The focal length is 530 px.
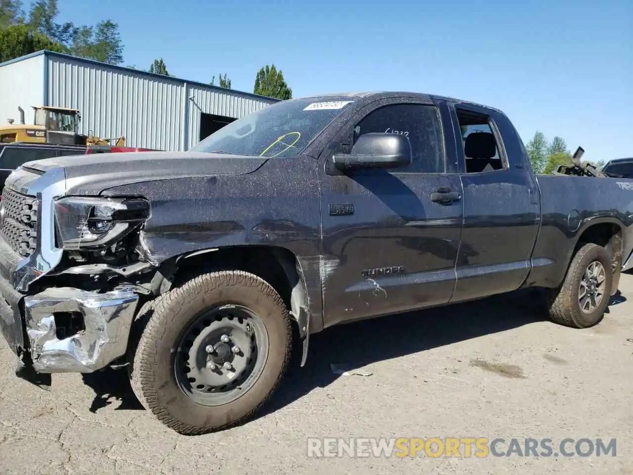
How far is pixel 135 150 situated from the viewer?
8805 millimetres

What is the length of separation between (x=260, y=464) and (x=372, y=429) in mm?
750

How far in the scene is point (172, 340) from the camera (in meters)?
2.73

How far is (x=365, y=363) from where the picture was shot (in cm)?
418

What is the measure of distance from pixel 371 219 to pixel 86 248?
5.54 ft

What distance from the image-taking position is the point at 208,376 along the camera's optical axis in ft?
9.61

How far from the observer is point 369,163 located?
3225 millimetres

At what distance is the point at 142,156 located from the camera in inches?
117

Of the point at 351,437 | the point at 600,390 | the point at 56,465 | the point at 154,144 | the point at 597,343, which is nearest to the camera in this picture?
the point at 56,465

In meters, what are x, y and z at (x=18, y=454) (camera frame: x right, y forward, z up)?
(-1.48, 2.64, -1.08)

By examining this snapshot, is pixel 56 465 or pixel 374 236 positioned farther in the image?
pixel 374 236

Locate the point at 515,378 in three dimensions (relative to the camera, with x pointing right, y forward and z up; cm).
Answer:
(152, 405, -108)

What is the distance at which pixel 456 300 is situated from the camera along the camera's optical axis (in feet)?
13.5

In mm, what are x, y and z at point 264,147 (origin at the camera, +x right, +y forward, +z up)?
(-342, 3516, 598)

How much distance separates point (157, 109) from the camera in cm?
2300

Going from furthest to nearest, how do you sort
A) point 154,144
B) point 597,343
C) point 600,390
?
point 154,144 → point 597,343 → point 600,390

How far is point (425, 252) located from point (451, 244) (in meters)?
0.28

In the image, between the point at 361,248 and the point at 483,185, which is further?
the point at 483,185

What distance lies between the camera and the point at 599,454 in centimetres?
302

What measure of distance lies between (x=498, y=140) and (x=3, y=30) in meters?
49.4

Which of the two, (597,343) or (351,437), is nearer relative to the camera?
(351,437)

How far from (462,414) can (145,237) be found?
7.38 feet

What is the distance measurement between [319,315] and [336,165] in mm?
930
